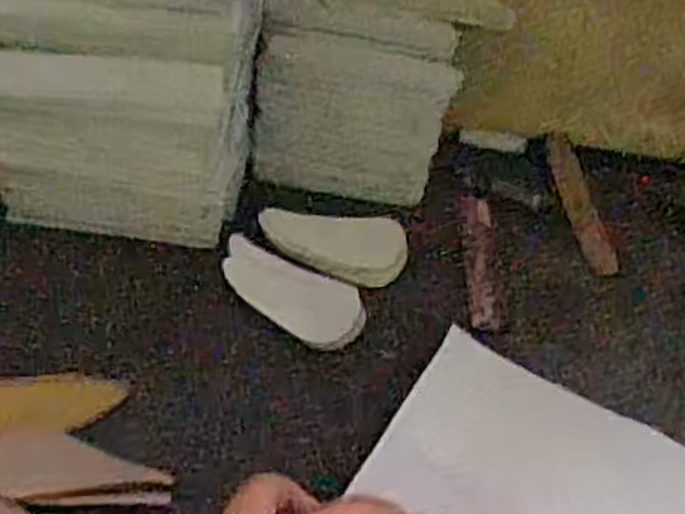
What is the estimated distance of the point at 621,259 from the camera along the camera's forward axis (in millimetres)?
444

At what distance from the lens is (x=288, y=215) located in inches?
16.55

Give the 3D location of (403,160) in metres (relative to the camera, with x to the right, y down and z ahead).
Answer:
(0.031, -0.048, 0.434)

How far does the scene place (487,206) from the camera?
45.4 centimetres

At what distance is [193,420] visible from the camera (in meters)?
0.361

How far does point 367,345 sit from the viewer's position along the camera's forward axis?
1.274 ft

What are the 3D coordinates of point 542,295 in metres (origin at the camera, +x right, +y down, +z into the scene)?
(0.098, 0.019, 0.429)

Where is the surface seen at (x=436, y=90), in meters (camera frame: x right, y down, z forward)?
(0.046, -0.082, 0.425)

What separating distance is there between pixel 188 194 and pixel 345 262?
82mm

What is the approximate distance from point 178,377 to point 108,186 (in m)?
0.095

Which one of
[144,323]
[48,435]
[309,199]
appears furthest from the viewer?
[309,199]

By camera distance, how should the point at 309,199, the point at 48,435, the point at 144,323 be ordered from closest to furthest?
the point at 48,435 < the point at 144,323 < the point at 309,199

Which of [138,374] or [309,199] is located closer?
[138,374]

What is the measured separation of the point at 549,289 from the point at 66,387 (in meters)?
0.234

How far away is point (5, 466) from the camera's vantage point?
1.100 ft

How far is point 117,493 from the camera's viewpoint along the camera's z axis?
0.337 m

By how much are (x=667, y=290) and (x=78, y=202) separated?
0.950 feet

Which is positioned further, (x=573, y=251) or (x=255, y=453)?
(x=573, y=251)

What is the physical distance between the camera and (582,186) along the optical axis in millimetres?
466

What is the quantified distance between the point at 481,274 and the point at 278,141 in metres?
0.120

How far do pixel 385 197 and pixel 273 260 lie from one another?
68 millimetres

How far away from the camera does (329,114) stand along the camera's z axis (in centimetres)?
42.1

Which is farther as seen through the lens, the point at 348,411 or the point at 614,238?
the point at 614,238
